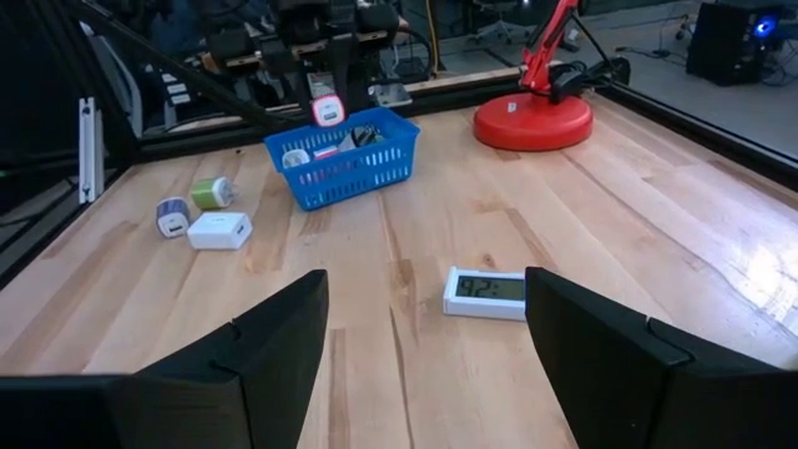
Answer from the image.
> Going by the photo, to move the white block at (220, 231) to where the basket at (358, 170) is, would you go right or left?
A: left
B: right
B
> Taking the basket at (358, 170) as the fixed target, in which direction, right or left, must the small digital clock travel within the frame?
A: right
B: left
B
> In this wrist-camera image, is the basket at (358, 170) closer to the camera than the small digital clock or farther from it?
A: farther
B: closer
A
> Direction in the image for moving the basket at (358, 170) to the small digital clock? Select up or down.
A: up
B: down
B
